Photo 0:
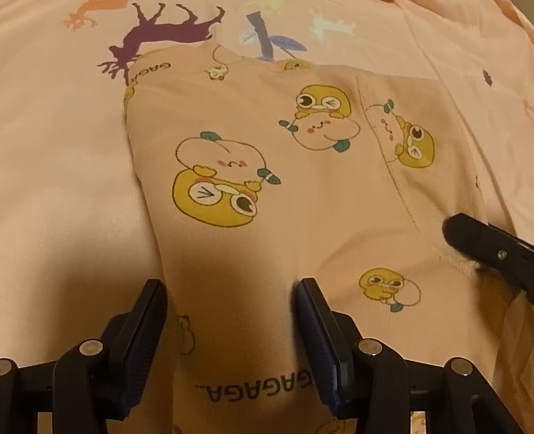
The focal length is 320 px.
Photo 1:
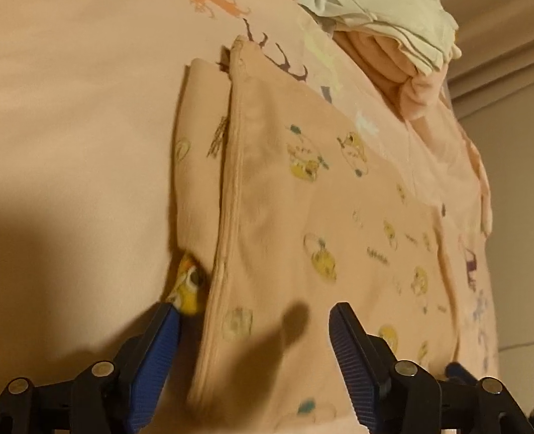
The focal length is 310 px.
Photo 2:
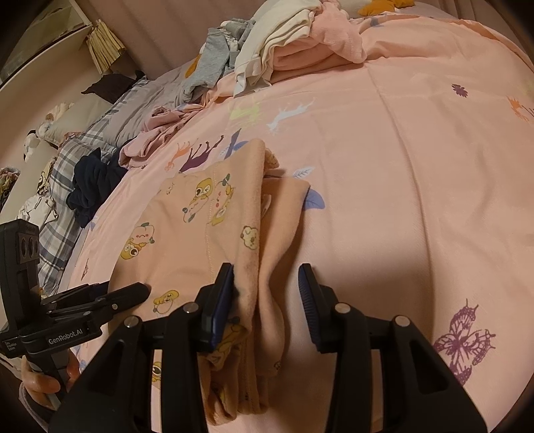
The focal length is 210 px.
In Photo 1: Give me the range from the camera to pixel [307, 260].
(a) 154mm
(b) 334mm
a
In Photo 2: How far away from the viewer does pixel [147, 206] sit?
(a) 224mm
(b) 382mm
a
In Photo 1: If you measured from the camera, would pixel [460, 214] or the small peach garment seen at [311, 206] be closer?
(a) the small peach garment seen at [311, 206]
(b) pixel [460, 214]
a
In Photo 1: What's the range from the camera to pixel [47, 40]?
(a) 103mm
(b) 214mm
a
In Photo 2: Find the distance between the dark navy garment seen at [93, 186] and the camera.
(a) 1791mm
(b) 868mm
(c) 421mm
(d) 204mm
c
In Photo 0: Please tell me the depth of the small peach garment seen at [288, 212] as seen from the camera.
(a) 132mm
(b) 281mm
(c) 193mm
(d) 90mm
a
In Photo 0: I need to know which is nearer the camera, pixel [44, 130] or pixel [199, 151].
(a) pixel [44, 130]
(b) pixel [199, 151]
b
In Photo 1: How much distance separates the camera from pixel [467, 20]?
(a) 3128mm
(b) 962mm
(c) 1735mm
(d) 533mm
b
